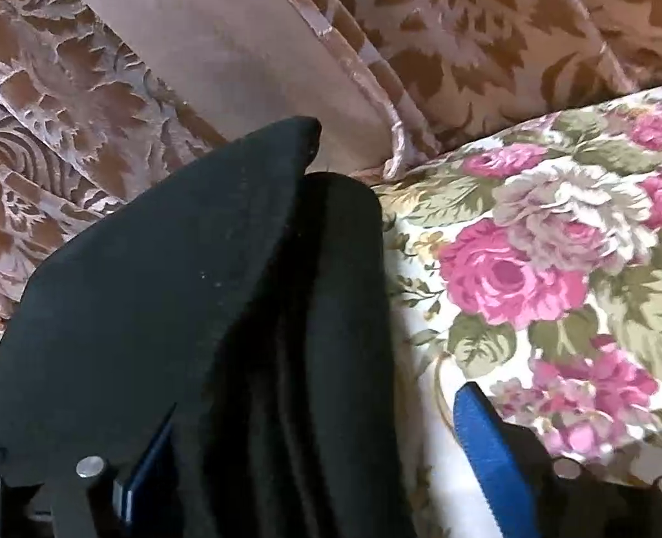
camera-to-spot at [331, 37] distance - 17.6 cm
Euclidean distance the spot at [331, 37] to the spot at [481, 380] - 17.1 cm
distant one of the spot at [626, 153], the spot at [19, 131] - the spot at [19, 131]
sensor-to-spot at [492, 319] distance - 14.0 cm
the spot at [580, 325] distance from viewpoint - 12.0 cm
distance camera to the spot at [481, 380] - 12.6 cm
